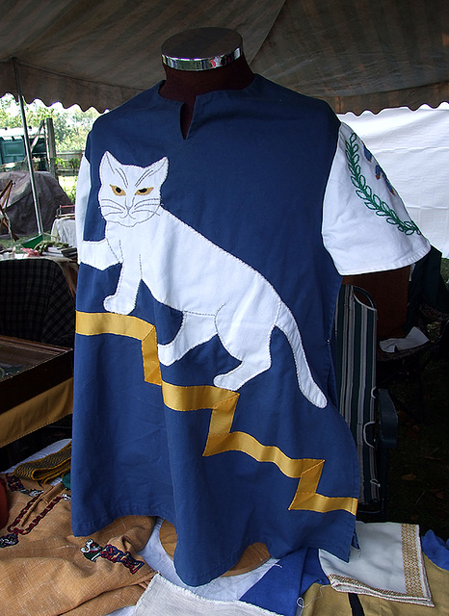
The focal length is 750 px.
> In terms of depth, which comes first from the camera: the white cat applique at column 180, row 275 or the tent pole at column 28, row 148?
the white cat applique
> Looking at this photo, is the striped folding chair at column 364, row 395 farther from the camera than the mannequin at column 222, row 310?
yep
> Which is closer to the camera if you compare the spot at pixel column 63, row 74 and the white sleeve at column 366, row 214?
the white sleeve at column 366, row 214
> Is the gold lightning bolt at column 219, row 414 at less than 2.7 meters from the camera?
yep
> please estimate depth for the spot at pixel column 390, row 155
around 5.17 meters
> How far is the spot at pixel column 88, row 243 from me, looking through this camera?
around 1.38 meters
> What's the camera's distance to the spot at pixel column 203, row 458?
around 1.36 meters
> How far is the white cat applique at column 180, row 275 from the tent pole at column 28, row 148?
around 2.61 meters
